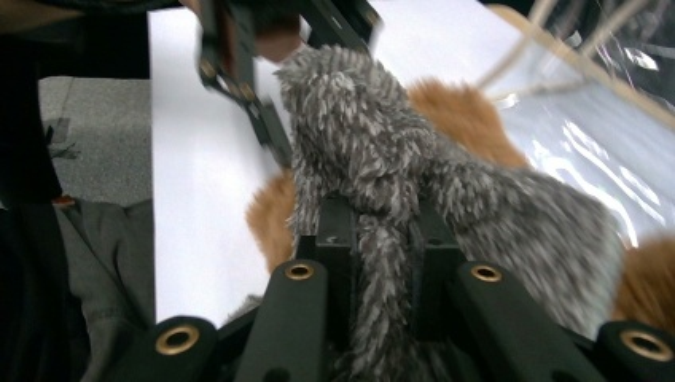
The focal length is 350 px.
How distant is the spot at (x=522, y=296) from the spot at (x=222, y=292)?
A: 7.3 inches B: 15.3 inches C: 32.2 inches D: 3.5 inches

A

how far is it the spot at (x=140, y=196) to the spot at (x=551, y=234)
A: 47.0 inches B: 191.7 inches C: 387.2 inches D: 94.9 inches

A

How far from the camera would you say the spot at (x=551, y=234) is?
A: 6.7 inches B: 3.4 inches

B

